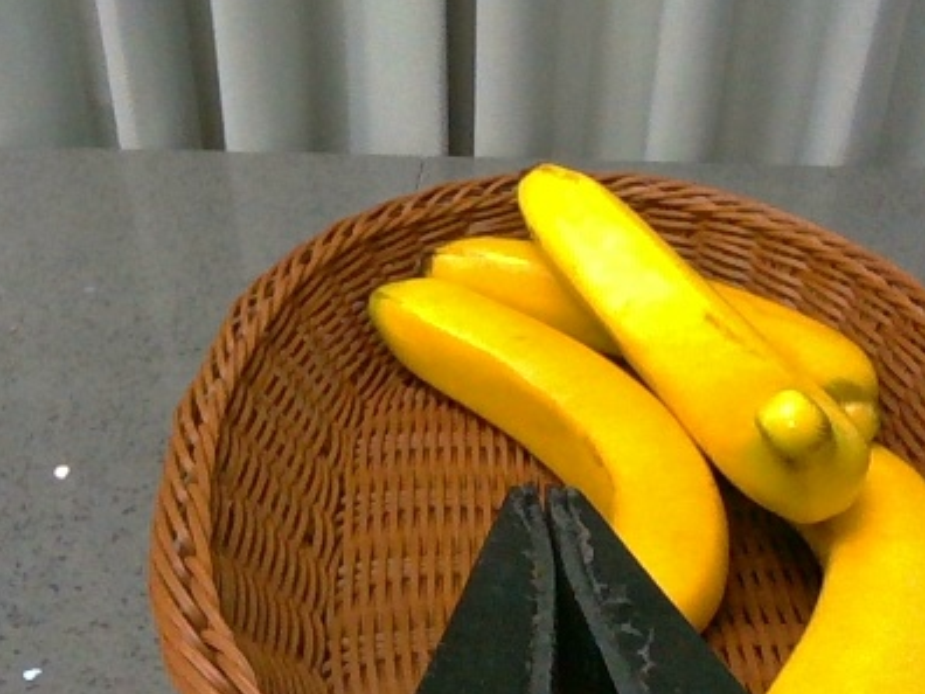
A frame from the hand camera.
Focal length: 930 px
Do you know how wide the resting banana @ (774, 433) is? I need it in meters. Answer: 0.036 m
So how far is the resting banana @ (774, 433) from the apple basket @ (328, 491)? I need it in meters. Answer: 0.157 m
Which is farther from the spot the photo was taken from, the apple basket @ (328, 491) or the resting banana @ (774, 433)? Answer: the apple basket
